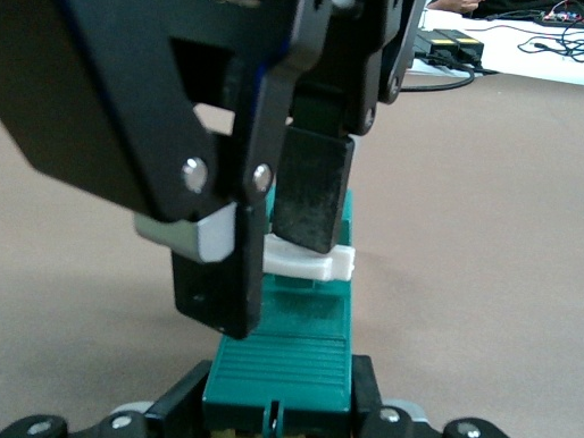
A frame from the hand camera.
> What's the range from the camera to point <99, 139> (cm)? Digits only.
7.0
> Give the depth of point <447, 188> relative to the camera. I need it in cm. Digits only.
29.3
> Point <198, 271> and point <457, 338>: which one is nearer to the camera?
point <198, 271>
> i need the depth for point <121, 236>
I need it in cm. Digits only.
24.3
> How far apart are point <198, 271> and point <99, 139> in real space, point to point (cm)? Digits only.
4.6
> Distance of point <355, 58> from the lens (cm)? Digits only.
12.5
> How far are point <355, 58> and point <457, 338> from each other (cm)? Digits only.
12.1
